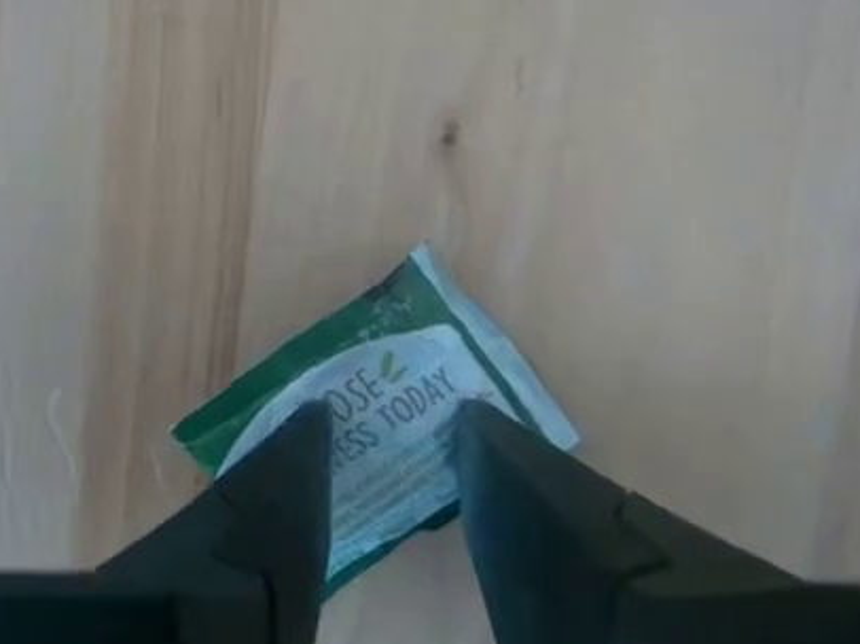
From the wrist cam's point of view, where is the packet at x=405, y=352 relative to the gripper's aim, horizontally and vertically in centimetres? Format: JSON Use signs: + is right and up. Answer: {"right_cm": 0.0, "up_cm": 1.9}
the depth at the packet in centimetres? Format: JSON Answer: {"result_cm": 9.6}
